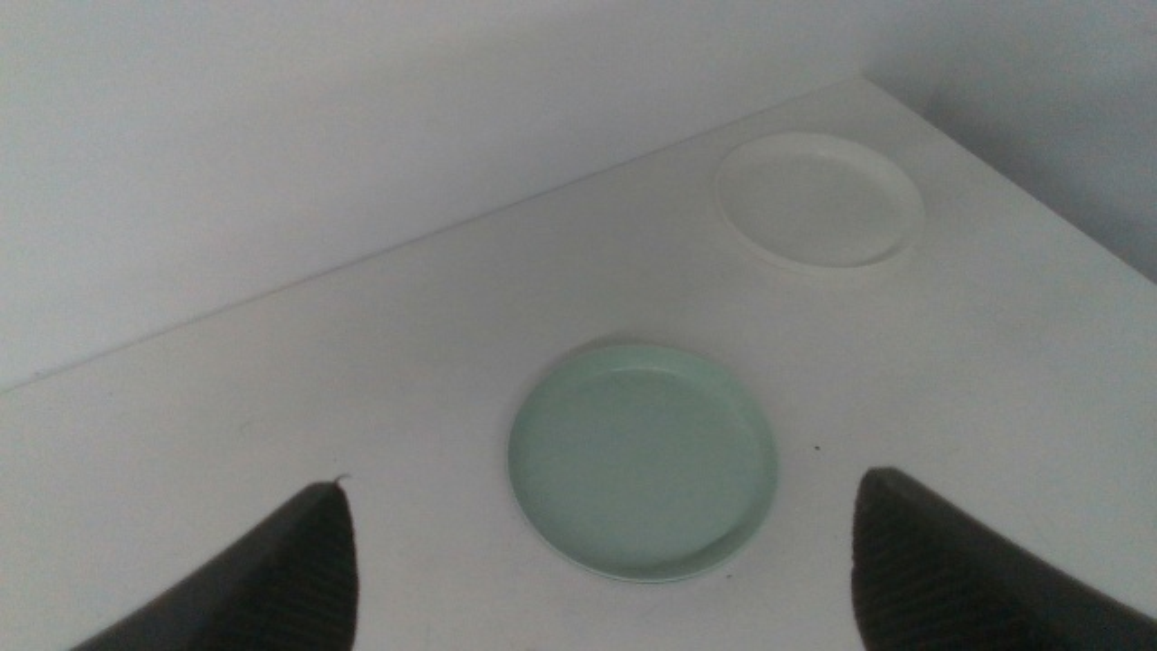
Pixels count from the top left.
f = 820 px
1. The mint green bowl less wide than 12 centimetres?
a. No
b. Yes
a.
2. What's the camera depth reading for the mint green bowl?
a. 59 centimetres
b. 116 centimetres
a.
